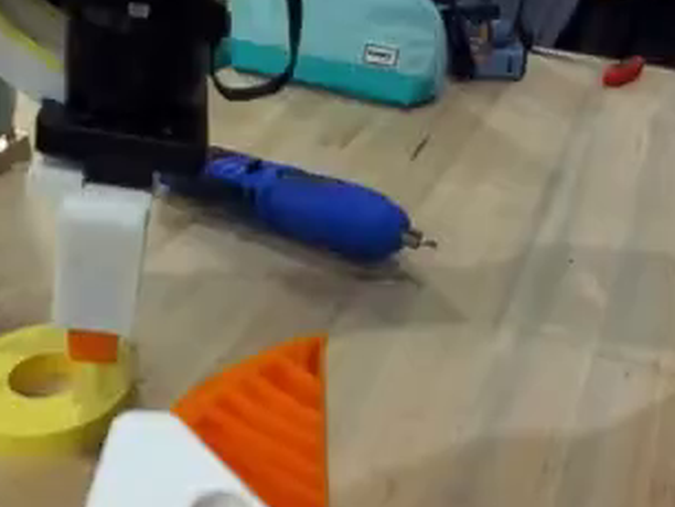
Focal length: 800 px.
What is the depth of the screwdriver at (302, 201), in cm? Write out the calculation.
True size: about 4.4 cm
Opposite edges: (291, 236), (312, 174)
Apparent size = sqrt((312 - 291)^2 + (236 - 174)^2) = 65 px
Distance = focal length * true size / apparent size = 800 * 4.4 / 65 = 54.2 cm
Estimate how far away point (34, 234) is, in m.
0.547
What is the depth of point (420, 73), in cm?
73.8
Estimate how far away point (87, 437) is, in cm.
38.4
